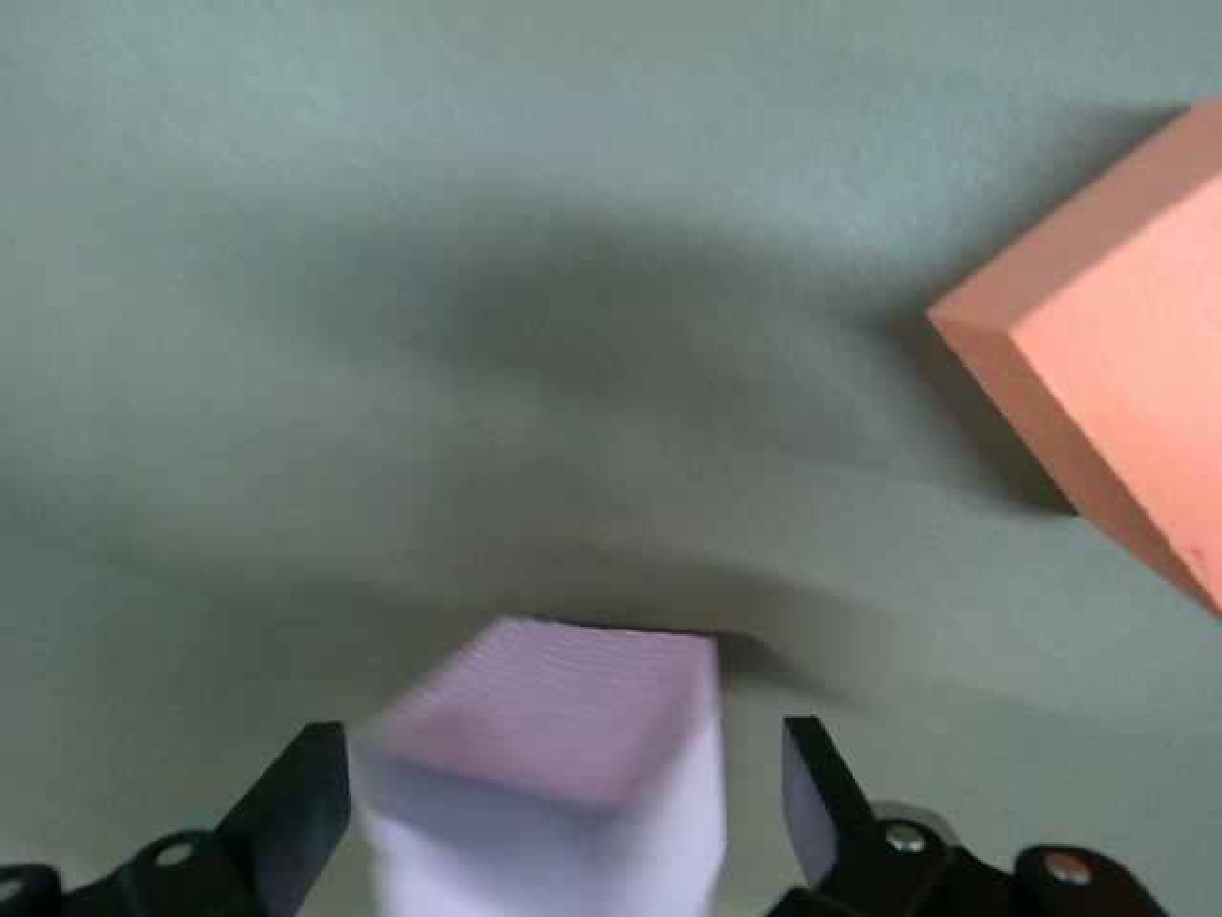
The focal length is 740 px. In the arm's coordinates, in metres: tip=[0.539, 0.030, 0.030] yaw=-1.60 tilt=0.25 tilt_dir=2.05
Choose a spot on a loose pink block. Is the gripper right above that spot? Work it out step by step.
Loose pink block: pixel (554, 765)
Spot straight below the gripper: (567, 730)
Offset right in the image ≈ 0.006 m
Offset up in the image ≈ 0.010 m (measured in the arm's xy plane; from this camera angle, the point appears below the landing spot)
Image right, in the arm's axes = (cos(yaw), sin(yaw)) = (cos(-1.60), sin(-1.60)) = (-0.029, -1.000)
Image up, in the arm's axes = (-sin(yaw), cos(yaw)) = (1.000, -0.029)
Move = offset right × image right + offset up × image up = 0.006 × (-0.029, -1.000) + 0.010 × (1.000, -0.029) = (0.010, -0.006) m
Goal = tip + move = (0.539, 0.030) + (0.010, -0.006) = (0.549, 0.024) m
Length of the move = √(0.010² + (-0.006)²) = 0.012 m
Lined up (within 0.02 m)? 0.012 < 0.02, so yes
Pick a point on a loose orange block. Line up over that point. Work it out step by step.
Loose orange block: pixel (1117, 383)
Spot straight below the gripper: (567, 730)
Offset right in the image ≈ 0.089 m
Offset up in the image ≈ 0.084 m
Image right, in the arm's axes = (cos(yaw), sin(yaw)) = (cos(-1.60), sin(-1.60)) = (-0.029, -1.000)
Image up, in the arm's axes = (-sin(yaw), cos(yaw)) = (1.000, -0.029)
Move = offset right × image right + offset up × image up = 0.089 × (-0.029, -1.000) + 0.084 × (1.000, -0.029) = (0.081, -0.091) m
Goal = tip + move = (0.539, 0.030) + (0.081, -0.091) = (0.620, -0.061) m
Length of the move = √(0.081² + (-0.091)²) = 0.122 m
Already lined up (within 0.02 m)? 0.122 ≥ 0.02, so no
